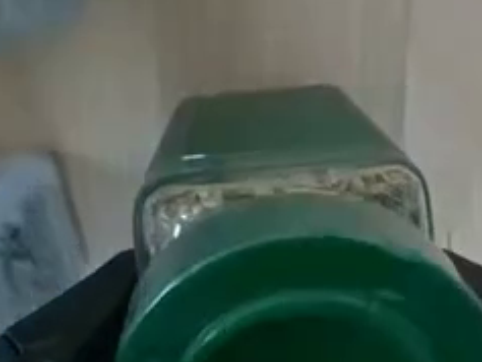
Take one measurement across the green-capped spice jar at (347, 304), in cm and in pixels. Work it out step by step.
Actual span ≈ 3.9 cm
Opposite edges: (130, 306), (480, 304)
Span in the image = √((480 - 130)² + (306 - 304)²) = 350 px
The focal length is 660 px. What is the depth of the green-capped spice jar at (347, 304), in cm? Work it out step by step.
Depth = focal length · actual span / span in the image = 660 · 3.9 / 350 = 7.4 cm
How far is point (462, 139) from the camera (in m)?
0.234
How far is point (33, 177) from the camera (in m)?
0.167
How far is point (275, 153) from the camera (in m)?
0.101
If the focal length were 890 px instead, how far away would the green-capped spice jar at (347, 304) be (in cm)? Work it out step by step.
Depth = focal length · actual span / span in the image = 890 · 3.9 / 350 = 9.9 cm
